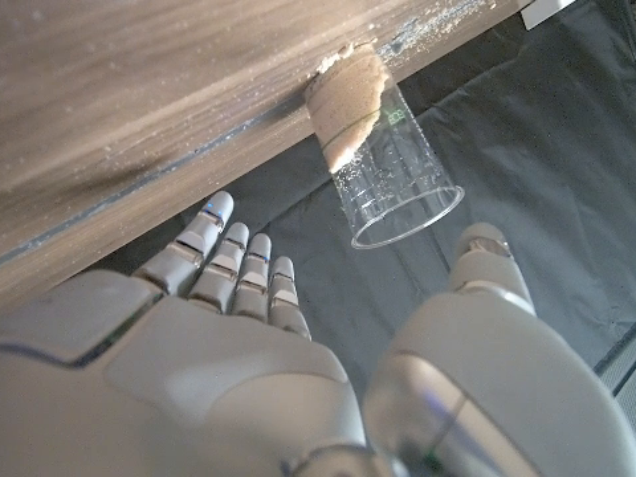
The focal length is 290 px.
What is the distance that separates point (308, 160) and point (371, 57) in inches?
13.36

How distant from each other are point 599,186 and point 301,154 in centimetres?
82.9

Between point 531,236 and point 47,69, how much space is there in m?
0.910

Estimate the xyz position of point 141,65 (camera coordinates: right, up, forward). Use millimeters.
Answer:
(-56, 50, 89)

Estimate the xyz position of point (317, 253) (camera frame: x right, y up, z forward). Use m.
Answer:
(-0.004, -0.027, 0.559)

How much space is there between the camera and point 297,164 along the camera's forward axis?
0.545m

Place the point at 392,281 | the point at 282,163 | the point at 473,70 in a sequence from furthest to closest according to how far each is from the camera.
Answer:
the point at 473,70, the point at 392,281, the point at 282,163

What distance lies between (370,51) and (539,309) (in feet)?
2.648

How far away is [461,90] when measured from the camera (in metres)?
0.696

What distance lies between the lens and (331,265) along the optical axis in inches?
22.18

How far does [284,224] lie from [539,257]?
65.2cm

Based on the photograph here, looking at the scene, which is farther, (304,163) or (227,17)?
(304,163)

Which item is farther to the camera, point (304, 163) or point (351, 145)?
point (304, 163)

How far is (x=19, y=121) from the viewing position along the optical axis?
0.076 meters

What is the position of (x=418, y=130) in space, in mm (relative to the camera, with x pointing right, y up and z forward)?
(72, 73, 229)

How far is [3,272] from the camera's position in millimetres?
190

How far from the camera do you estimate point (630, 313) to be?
91.0cm

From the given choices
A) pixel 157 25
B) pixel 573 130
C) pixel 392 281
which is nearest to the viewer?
pixel 157 25

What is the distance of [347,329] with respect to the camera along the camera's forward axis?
0.568m

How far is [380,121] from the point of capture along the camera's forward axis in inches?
8.47

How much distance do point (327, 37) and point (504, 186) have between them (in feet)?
2.326

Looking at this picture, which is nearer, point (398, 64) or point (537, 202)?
point (398, 64)

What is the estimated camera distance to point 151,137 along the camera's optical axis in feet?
0.459
